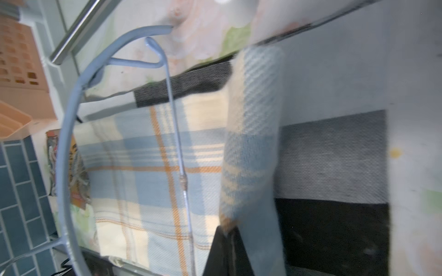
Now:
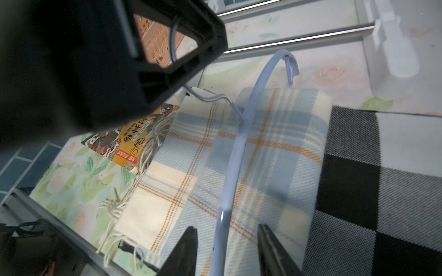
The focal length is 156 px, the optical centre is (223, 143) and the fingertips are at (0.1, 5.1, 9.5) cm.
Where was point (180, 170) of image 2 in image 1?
[111, 198]
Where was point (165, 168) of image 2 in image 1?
[103, 200]
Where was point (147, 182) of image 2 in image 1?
[99, 216]
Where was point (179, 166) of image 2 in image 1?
[109, 195]
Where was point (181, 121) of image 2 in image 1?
[86, 154]
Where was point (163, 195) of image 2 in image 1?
[114, 221]
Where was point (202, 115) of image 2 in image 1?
[94, 141]
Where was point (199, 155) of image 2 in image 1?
[116, 180]
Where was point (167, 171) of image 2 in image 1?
[105, 202]
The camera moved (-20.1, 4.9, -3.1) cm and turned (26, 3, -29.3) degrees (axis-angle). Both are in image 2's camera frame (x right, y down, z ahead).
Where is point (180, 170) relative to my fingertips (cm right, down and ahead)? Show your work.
Match in image 1: (111, 198)
Lens distortion: small
Corrected for the turn = (111, 198) rotated by (-26, -3, 29.3) degrees = (36, 208)
Parallax in x = 36 - 180 = -144 px
Pixels from centre = 36 - 223 = -187 px
Depth = (focal length * move right - pixels from centre * move ahead) / parallax = (156 * (-20.1) - (-187) * (-3.1)) / (-144) = (-3135.6 - 579.7) / (-144) = -3715.3 / (-144) = 25.8 cm
Right of the camera: about -7.1 cm
Down from the camera: about 4.2 cm
From the fingertips = (right, down, depth) - fingertips = (-7.1, 4.2, 25.8) - (0.1, 5.1, 9.5) = (-7.2, -0.9, 16.3) cm
If I closed now, would that point be between the fingertips? no
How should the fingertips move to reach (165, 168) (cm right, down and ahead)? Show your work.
Match in image 1: (103, 200)
Lens distortion: small
Corrected for the turn = (103, 200) rotated by (-26, -3, 29.3) degrees = (26, 206)
Parallax in x = 26 - 165 = -139 px
Pixels from centre = 26 - 223 = -197 px
Depth = (focal length * move right - pixels from centre * move ahead) / parallax = (156 * (-20.1) - (-197) * (-3.1)) / (-139) = (-3135.6 - 610.7) / (-139) = -3746.3 / (-139) = 27.0 cm
Right of the camera: about -10.0 cm
Down from the camera: about 4.1 cm
From the fingertips = (right, down, depth) - fingertips = (-10.0, 4.1, 27.0) - (0.1, 5.1, 9.5) = (-10.1, -1.0, 17.5) cm
If I closed now, would that point be between the fingertips? no
